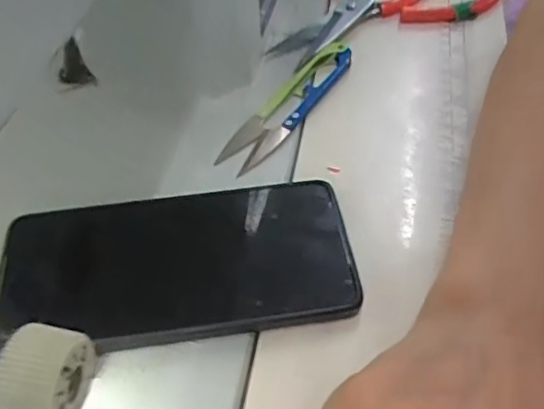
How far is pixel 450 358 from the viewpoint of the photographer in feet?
0.63

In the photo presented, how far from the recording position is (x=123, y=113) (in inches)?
14.69

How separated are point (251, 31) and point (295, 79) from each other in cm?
4.0

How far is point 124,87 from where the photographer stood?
1.165ft

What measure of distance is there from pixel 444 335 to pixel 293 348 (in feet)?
0.23

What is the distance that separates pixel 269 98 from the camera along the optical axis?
1.154 ft

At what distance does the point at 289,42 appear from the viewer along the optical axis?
385mm

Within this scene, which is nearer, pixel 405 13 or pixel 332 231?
pixel 332 231

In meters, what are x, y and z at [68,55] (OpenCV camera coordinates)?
(-0.127, -0.093, 0.356)

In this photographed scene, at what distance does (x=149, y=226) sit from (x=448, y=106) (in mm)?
190

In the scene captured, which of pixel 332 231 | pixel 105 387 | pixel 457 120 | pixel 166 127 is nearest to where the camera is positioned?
pixel 105 387

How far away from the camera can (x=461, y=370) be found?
187mm

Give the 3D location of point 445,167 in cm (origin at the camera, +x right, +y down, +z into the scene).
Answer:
(9.5, -2.0, 31.3)

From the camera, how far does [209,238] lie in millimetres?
286

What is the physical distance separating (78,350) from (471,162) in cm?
25.7

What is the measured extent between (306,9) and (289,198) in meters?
0.18

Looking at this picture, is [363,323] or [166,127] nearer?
[363,323]

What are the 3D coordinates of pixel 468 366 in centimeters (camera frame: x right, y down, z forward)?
(6.5, 5.4, 18.9)

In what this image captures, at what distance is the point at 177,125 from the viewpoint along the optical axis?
366 mm

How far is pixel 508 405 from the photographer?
180mm

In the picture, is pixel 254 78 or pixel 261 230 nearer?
pixel 261 230

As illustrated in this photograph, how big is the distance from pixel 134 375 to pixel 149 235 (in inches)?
2.75

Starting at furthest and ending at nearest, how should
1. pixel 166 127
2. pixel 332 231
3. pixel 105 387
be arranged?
pixel 166 127, pixel 332 231, pixel 105 387
